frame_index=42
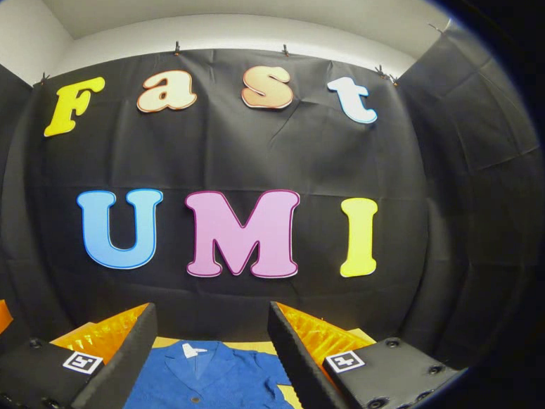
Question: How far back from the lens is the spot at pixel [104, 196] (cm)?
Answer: 64.3

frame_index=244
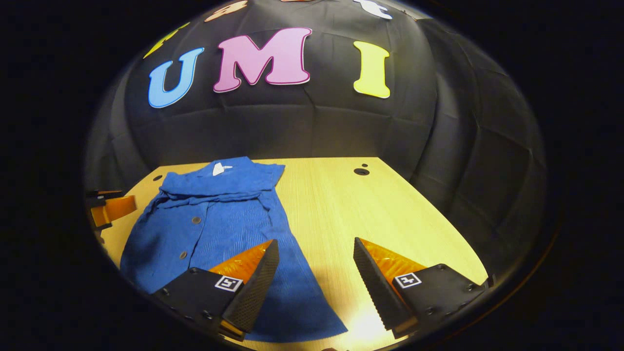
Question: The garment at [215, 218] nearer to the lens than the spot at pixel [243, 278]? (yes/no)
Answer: No

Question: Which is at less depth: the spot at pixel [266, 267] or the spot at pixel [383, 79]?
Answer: spot at pixel [266, 267]

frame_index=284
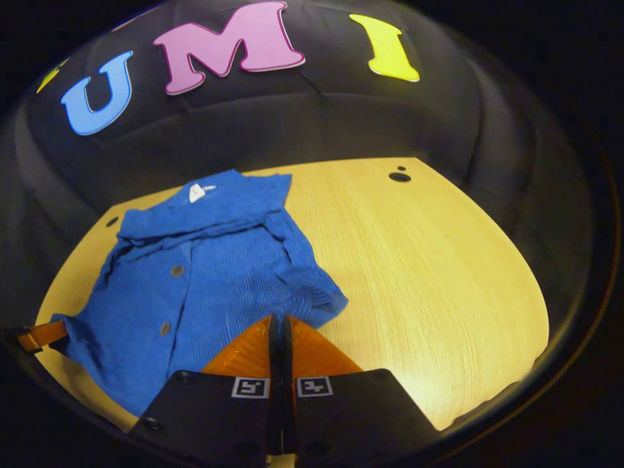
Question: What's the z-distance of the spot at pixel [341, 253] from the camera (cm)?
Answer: 28.0

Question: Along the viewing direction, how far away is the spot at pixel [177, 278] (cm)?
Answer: 24.2

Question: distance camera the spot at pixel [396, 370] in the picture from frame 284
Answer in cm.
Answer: 14.8

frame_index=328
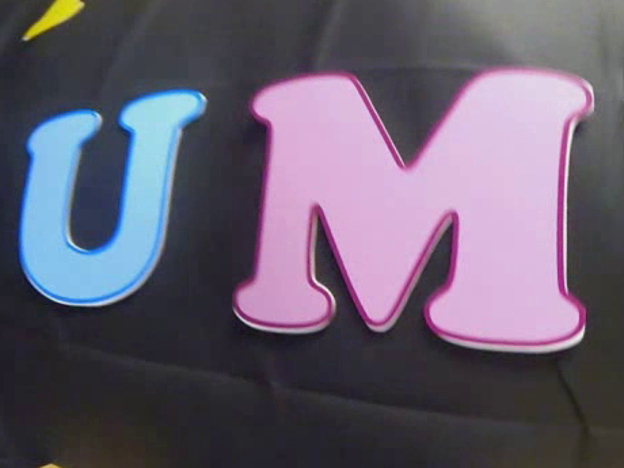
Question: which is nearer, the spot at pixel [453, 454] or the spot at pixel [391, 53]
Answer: spot at pixel [453, 454]

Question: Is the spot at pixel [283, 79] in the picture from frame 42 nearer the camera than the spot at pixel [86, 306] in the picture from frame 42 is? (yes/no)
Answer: No

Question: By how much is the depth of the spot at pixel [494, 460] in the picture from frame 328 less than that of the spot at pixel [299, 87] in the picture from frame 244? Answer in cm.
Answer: 10.8

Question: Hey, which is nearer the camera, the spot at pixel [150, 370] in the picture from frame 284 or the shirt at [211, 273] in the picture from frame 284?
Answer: spot at pixel [150, 370] in the picture from frame 284

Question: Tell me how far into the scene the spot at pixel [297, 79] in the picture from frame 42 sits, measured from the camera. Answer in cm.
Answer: 89.1

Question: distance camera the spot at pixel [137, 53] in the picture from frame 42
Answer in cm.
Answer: 78.7

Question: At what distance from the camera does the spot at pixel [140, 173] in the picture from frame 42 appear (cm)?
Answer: 68.9

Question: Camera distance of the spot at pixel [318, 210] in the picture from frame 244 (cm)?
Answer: 31.7

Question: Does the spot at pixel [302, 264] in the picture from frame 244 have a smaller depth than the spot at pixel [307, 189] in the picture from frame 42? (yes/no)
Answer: Yes

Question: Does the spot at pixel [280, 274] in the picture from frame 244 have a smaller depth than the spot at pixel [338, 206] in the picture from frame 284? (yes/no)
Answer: Yes

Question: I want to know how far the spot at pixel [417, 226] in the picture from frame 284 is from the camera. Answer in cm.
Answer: 31.2

